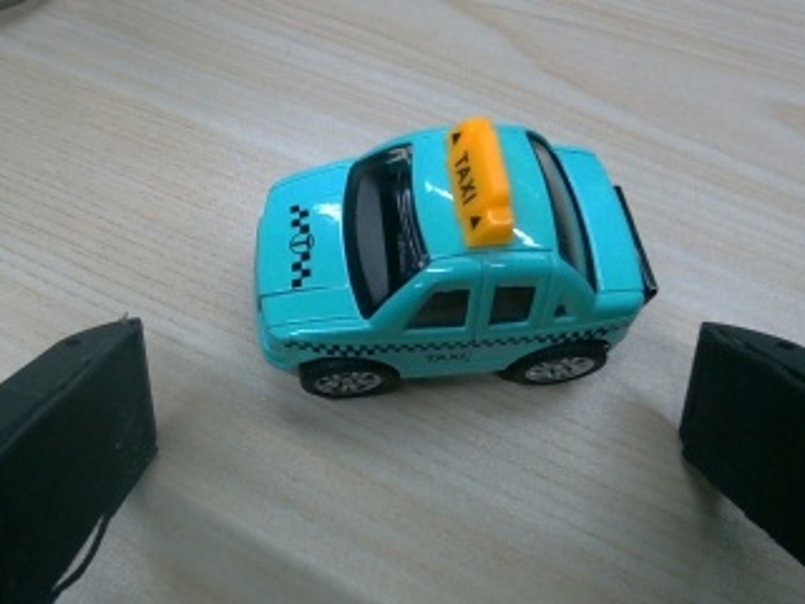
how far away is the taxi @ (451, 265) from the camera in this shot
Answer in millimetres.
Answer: 76 mm.
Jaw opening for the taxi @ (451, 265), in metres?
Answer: 0.040 m.
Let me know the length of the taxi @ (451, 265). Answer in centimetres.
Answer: 6.2 cm.
